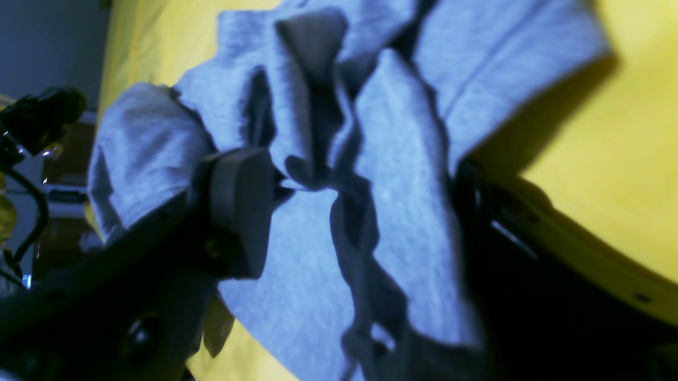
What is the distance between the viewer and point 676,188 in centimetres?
7.0

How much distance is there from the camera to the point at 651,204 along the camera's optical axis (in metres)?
0.073

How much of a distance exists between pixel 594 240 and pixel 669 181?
21 mm

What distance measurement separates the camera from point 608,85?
0.079 meters

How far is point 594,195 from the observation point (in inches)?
3.17

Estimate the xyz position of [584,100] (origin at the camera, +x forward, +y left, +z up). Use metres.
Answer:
(0.083, -0.067, 0.025)

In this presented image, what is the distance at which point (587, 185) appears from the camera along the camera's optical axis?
0.268 ft

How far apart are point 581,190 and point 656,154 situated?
0.017 m

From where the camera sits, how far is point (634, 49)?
7.6 centimetres

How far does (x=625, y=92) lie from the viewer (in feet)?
0.252

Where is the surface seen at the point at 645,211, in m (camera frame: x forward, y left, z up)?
(0.074, -0.075, -0.005)

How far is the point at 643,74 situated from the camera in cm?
7.4

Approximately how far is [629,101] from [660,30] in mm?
18

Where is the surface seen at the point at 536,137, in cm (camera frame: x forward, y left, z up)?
(8.3, -5.4, 1.4)

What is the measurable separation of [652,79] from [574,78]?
0.054ft

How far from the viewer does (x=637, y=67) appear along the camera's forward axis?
7.5 cm
